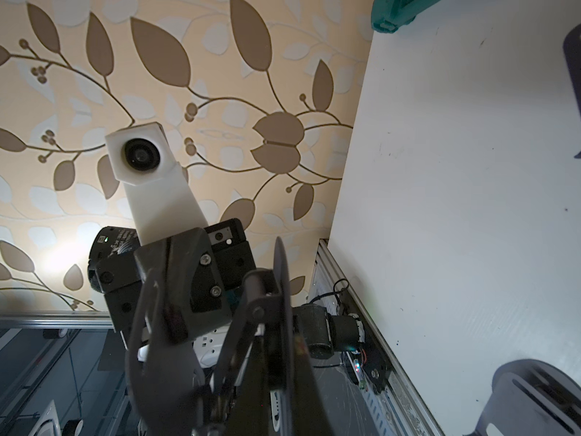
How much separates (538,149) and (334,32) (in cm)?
51.9

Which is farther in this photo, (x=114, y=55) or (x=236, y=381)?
(x=114, y=55)

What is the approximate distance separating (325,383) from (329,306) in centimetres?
18.1

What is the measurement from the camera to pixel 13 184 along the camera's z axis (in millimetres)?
584

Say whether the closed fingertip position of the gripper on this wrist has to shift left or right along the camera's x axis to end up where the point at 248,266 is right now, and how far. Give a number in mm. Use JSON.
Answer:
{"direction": "left", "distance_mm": 34}

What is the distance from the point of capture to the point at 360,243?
543 mm

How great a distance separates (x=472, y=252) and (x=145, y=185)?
1.128 feet

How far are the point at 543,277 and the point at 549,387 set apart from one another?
8.5cm

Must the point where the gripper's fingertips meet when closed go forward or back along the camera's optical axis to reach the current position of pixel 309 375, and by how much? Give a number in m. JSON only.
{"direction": "back", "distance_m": 0.020}

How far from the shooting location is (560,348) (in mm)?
215

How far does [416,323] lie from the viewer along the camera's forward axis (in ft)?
1.213

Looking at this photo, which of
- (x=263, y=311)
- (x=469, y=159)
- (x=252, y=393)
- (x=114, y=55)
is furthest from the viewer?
(x=114, y=55)

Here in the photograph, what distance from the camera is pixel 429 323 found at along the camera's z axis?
1.140 ft

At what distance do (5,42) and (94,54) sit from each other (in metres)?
0.171

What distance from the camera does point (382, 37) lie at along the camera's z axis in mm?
491

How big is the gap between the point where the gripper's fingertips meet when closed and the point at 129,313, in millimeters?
140

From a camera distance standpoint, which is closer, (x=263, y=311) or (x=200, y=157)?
(x=263, y=311)

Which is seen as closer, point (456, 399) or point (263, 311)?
point (263, 311)

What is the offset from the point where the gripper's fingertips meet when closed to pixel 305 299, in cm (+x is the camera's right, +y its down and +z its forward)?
(5.5, 22.0, 77.6)

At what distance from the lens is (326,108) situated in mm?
650

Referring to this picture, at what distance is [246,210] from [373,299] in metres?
0.411

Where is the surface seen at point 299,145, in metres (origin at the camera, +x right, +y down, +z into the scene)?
(0.024, -0.188, 0.674)

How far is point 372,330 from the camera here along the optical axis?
0.471m

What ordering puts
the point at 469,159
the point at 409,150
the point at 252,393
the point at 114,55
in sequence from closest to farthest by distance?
the point at 252,393
the point at 469,159
the point at 409,150
the point at 114,55

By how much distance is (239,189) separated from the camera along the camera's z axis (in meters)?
0.691

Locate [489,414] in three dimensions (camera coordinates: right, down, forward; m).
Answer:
(0.189, 0.175, 0.244)

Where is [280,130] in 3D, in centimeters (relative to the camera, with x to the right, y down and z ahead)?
(-2.7, -21.9, 65.2)
